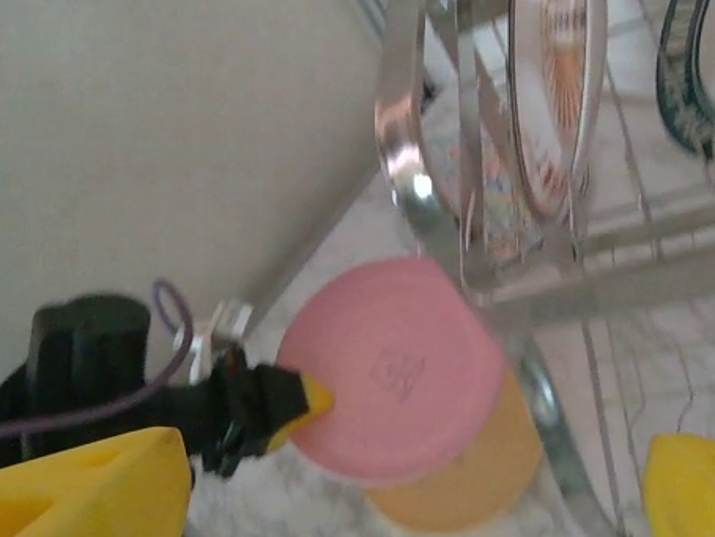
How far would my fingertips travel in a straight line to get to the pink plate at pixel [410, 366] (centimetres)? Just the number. 44.8
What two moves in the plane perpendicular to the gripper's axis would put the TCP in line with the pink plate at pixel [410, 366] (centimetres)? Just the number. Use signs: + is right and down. -0.6, 26.2
